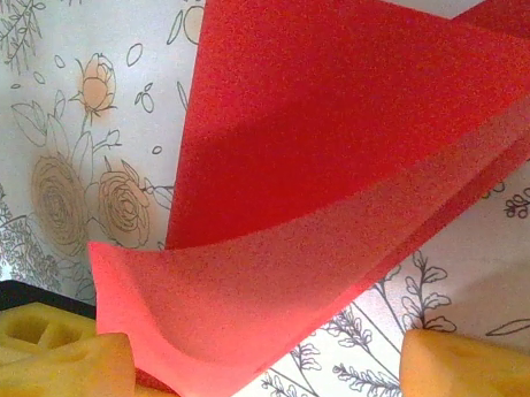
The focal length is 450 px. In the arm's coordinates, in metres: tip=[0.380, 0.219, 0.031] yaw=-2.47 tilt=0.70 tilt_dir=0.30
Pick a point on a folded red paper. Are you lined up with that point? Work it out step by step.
Folded red paper: pixel (351, 113)
Spot straight below the gripper: (292, 334)
Error right in the picture ≈ 0.011 m
Error up in the picture ≈ 0.049 m
Picture right, in the arm's axes = (cos(yaw), sin(yaw)) = (cos(-2.47), sin(-2.47)) = (-0.783, -0.622)
Picture up, in the arm's axes = (-sin(yaw), cos(yaw)) = (0.622, -0.783)
Move = error right · picture right + error up · picture up = 0.011 · (-0.783, -0.622) + 0.049 · (0.622, -0.783) = (0.022, -0.045) m
Target = tip + move = (0.380, 0.219) + (0.022, -0.045) = (0.402, 0.174) m
Distance to move = √(0.022² + (-0.045)²) = 0.050 m
Lined up (within 0.02 m)? 0.050 ≥ 0.02, so no
